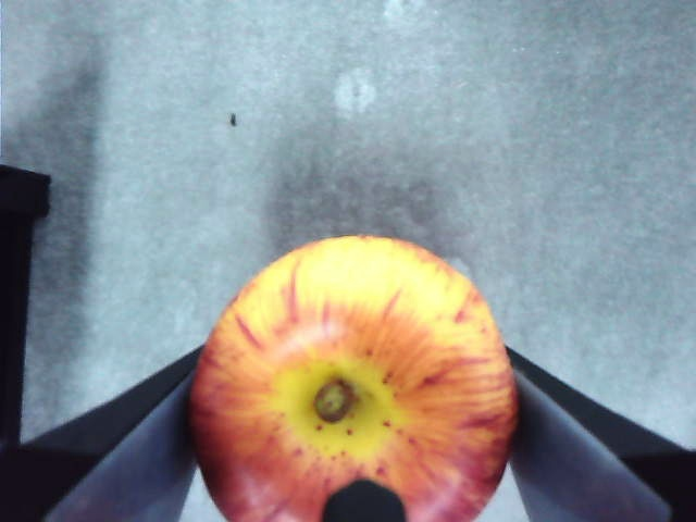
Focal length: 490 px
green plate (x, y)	not in the image
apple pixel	column 353, row 375
